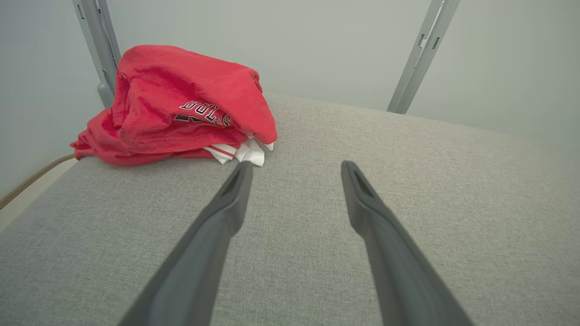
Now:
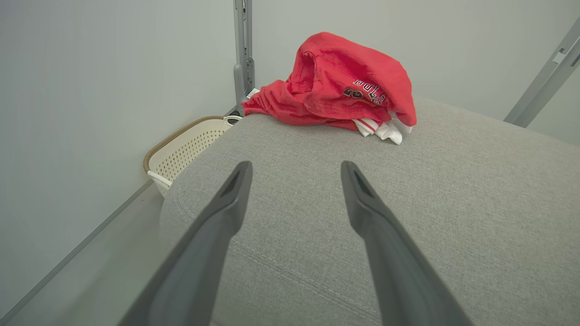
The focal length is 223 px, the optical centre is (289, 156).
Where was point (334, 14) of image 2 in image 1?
[207, 18]
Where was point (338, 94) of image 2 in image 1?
[164, 123]
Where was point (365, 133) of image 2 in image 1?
[222, 160]
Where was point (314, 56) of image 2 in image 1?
[129, 78]
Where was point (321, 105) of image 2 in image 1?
[145, 141]
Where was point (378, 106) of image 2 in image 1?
[228, 127]
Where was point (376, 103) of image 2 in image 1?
[223, 125]
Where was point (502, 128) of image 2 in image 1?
[376, 121]
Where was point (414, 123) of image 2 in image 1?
[273, 139]
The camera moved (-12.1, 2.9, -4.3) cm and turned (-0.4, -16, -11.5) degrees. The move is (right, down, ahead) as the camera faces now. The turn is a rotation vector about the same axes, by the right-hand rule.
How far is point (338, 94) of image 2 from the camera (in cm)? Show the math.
In image 1: (164, 123)
Lens distortion: small
Corrected for the turn = (164, 123) rotated by (0.4, 16, 11.5) degrees = (244, 109)
Shift in x = 244 - 338 = -94 px
Pixels from centre = 244 - 289 = -45 px
Depth = (focal length · move right - pixels from centre · move ahead) / shift = (223 · (-12.1) - (-45) · (-4.3)) / (-94) = (-2698.3 - 193.5) / (-94) = -2891.8 / (-94) = 30.8 cm
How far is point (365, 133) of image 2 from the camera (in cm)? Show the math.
In image 1: (222, 160)
Lens distortion: small
Corrected for the turn = (222, 160) rotated by (0.4, 16, 11.5) degrees = (286, 152)
Shift in x = 286 - 365 = -79 px
Pixels from centre = 286 - 289 = -3 px
Depth = (focal length · move right - pixels from centre · move ahead) / shift = (223 · (-12.1) - (-3) · (-4.3)) / (-79) = (-2698.3 - 12.9) / (-79) = -2711.2 / (-79) = 34.3 cm
